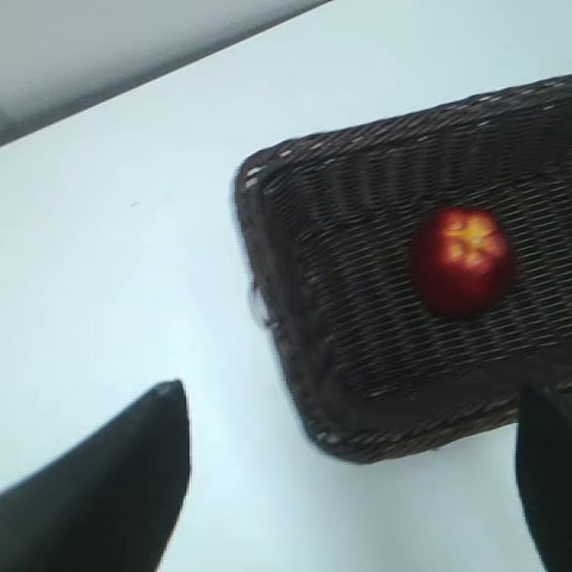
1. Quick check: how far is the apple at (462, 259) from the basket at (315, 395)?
~14.5 centimetres
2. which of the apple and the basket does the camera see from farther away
the apple
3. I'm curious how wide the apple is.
~6.6 centimetres
